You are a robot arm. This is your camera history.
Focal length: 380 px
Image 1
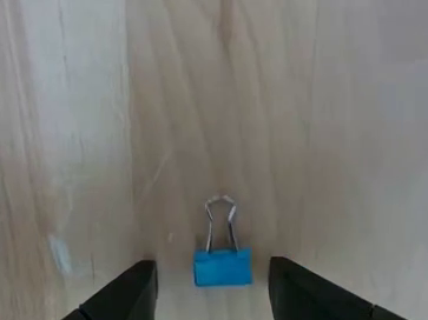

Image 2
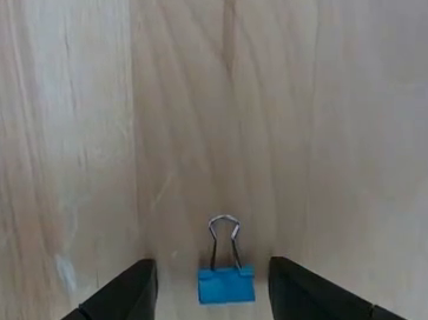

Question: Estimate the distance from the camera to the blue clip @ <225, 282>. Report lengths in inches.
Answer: 4.0

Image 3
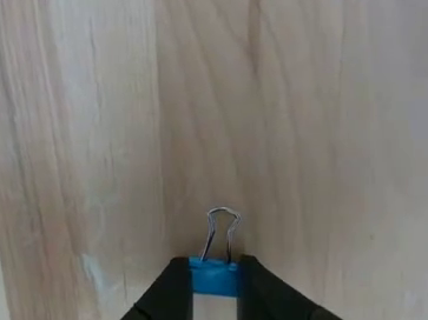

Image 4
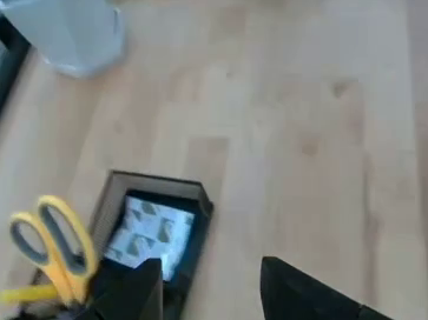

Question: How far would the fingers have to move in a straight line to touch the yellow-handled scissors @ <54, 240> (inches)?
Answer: 8.3

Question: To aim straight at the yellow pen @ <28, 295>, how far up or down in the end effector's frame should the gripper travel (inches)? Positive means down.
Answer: +4.7

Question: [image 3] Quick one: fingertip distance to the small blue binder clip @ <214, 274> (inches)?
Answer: 0.4

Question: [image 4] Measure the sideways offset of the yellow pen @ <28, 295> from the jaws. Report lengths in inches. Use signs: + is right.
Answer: -5.0

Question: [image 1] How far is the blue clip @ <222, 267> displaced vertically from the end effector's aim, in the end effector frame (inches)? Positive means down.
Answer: -0.2

